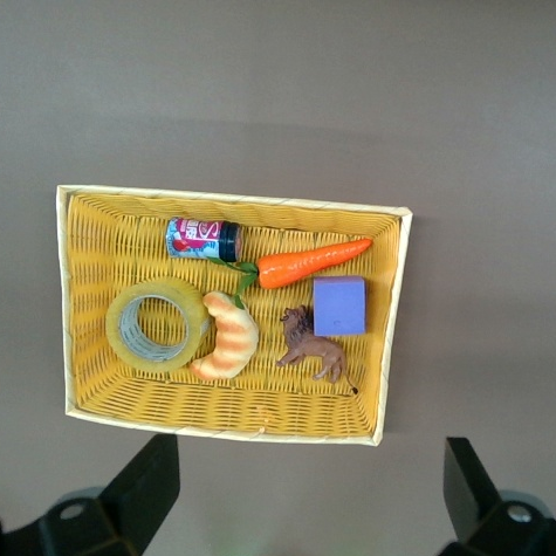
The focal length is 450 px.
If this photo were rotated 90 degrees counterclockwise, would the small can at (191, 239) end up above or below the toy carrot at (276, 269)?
below

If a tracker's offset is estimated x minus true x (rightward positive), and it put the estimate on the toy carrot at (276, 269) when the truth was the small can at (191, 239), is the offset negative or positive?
positive

